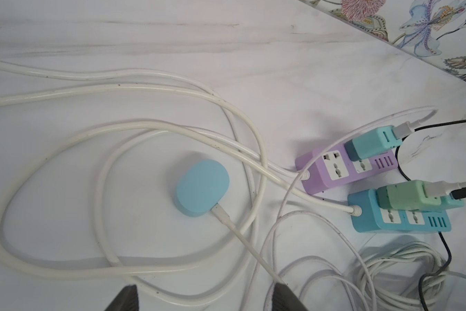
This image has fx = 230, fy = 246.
- Cropping away the half of the image without the purple power strip near <383, 163>, which half would be kept, left or right?
- Right.
- Would you agree or disagree with calling it a mistake to say the blue power strip near <381, 220> is left of the gripper from the camera's view?
- Agree.
